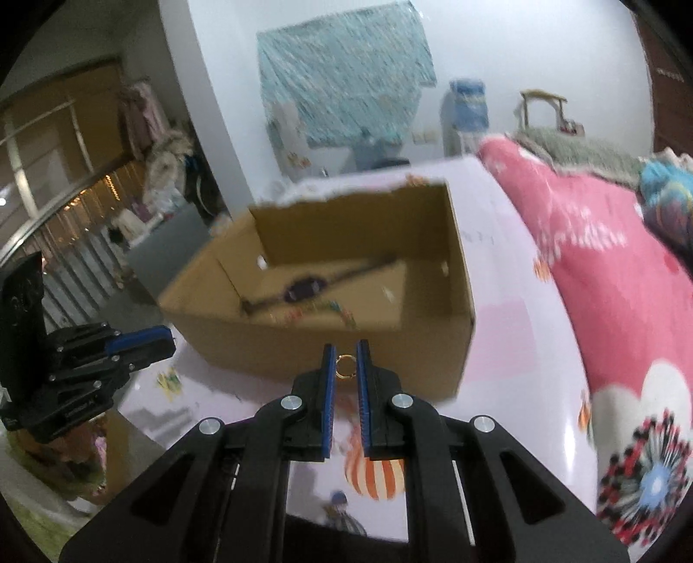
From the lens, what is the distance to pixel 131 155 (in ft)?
5.764

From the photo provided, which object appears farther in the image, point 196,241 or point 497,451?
point 196,241

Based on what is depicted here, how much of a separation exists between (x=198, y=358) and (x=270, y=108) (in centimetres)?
216.8

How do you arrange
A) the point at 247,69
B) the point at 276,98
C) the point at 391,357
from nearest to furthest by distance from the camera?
the point at 391,357
the point at 247,69
the point at 276,98

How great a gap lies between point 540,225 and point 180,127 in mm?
2436

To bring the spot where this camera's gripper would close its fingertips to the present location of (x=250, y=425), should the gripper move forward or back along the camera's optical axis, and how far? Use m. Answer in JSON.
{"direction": "back", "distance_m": 0.061}

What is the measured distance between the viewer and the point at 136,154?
5.128ft

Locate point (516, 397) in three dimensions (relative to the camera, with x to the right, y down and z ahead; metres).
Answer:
(0.152, 0.098, 0.182)

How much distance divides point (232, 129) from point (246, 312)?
5.561 feet

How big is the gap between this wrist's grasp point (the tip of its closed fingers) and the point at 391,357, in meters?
0.059

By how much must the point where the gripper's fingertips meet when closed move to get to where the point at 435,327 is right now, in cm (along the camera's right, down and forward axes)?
(5.1, -1.3, 1.5)

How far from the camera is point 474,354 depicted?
234 millimetres

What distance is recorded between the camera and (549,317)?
220mm

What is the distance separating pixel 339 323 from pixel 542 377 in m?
0.231

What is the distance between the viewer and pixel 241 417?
246 mm

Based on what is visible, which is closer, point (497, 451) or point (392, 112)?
point (497, 451)

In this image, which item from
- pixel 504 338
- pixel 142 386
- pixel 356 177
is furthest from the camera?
pixel 356 177

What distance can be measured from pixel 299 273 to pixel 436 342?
11.59 inches

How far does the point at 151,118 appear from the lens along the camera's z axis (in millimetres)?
1537

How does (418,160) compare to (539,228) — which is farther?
(418,160)

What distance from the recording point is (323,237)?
15.45 inches

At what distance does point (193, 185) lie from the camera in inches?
70.85

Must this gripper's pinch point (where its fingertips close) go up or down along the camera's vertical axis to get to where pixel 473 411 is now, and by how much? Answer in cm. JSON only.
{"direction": "down", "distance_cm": 7.3}

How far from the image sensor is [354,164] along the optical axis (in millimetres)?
2003

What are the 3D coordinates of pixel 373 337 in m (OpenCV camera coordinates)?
(0.019, 0.032, 0.164)

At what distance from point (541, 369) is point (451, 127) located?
203.1 centimetres

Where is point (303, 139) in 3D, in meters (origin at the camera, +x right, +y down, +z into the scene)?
(-0.306, -1.136, 1.825)
